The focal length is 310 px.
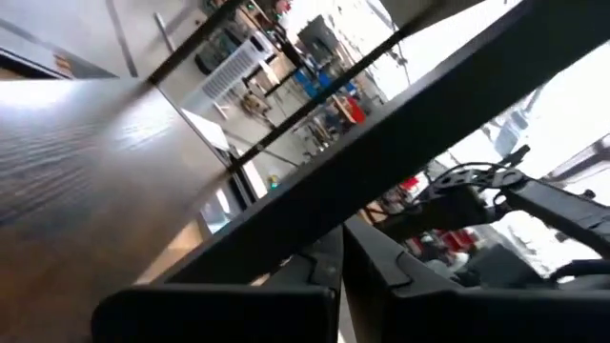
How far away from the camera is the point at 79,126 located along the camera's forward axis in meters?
0.306

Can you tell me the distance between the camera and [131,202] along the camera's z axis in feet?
1.002

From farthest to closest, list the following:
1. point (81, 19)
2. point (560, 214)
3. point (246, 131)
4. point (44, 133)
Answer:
point (246, 131) > point (81, 19) > point (560, 214) > point (44, 133)

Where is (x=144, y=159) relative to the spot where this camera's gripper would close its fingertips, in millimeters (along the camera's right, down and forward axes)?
(-200, -36, 250)

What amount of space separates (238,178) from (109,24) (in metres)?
2.453

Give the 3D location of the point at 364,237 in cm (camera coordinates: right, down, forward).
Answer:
(1.6, 1.7, 8.3)

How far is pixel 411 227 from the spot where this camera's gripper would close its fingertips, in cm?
45.6

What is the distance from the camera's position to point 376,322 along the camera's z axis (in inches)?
2.59

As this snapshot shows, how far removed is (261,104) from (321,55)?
980 mm

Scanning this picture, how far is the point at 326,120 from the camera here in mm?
4692

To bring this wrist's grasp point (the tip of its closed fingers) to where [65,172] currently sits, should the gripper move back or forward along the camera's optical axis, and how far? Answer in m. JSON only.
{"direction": "forward", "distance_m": 0.153}

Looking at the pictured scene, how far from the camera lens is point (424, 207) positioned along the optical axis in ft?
1.662

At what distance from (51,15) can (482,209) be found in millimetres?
2528

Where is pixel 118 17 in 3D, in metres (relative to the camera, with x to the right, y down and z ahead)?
(-1.616, -1.344, 2.621)

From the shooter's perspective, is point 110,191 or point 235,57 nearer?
point 110,191

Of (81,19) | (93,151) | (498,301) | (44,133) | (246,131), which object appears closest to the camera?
(498,301)

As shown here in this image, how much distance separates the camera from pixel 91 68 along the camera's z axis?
1.888m

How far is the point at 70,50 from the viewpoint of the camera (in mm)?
1821

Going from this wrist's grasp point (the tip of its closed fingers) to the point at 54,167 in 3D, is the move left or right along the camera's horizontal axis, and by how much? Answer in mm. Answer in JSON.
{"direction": "left", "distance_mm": 222}

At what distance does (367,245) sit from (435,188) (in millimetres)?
482

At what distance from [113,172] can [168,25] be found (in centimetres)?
382.5

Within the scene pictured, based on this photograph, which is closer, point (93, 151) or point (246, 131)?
point (93, 151)

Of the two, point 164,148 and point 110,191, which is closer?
point 110,191

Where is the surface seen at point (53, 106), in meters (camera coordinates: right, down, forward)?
(-0.244, -0.066, 0.295)

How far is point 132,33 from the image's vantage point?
264.0 centimetres

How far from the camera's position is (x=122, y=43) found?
240.2 centimetres

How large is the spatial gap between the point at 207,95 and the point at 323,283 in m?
2.400
